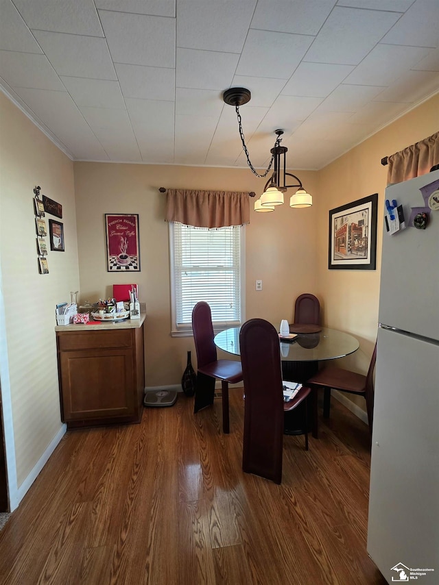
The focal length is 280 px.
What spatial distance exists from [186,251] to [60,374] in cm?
175

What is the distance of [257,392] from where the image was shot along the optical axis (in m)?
1.84

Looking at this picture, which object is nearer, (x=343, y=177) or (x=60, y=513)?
(x=60, y=513)

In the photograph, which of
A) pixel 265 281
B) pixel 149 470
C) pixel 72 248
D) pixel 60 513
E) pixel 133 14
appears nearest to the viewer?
pixel 133 14

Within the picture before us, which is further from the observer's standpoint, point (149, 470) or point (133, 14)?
point (149, 470)

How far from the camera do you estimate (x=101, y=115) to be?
2062mm

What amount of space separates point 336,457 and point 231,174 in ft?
9.71

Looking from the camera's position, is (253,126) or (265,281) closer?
(253,126)

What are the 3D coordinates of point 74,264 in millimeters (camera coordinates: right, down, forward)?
(-1508, -289, 2865)

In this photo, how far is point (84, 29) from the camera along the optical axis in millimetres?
1301

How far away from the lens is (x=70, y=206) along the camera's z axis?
2807mm

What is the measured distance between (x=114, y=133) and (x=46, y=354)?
6.31 ft

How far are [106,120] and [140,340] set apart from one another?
6.42ft

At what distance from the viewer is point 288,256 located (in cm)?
338

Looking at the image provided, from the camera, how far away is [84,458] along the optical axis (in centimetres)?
216

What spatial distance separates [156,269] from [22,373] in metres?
1.63

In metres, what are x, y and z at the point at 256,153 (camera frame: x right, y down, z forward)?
(0.38, -1.42, 2.81)

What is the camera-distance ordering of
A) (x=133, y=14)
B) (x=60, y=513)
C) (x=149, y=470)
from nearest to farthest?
(x=133, y=14) < (x=60, y=513) < (x=149, y=470)

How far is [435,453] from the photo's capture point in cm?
99

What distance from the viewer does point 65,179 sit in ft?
8.86

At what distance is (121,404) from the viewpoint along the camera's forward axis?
8.41 feet

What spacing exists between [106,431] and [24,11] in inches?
111

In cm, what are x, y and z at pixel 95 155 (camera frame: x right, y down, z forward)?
(-127, -140, 282)
